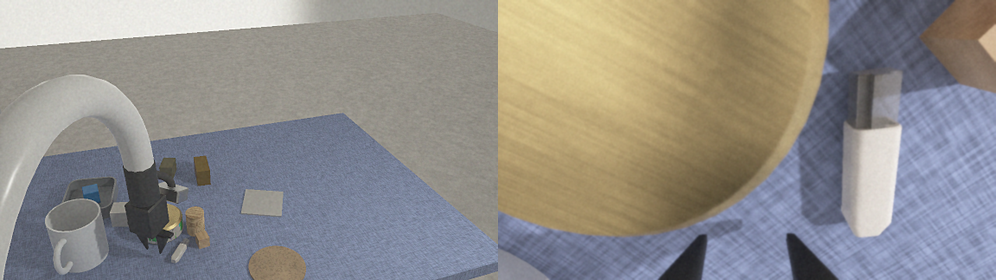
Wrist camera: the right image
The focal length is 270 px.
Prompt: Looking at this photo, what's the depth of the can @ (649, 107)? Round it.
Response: 2 in.

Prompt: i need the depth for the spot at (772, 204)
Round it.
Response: 4 in.

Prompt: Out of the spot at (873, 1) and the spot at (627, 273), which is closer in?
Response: The spot at (873, 1).

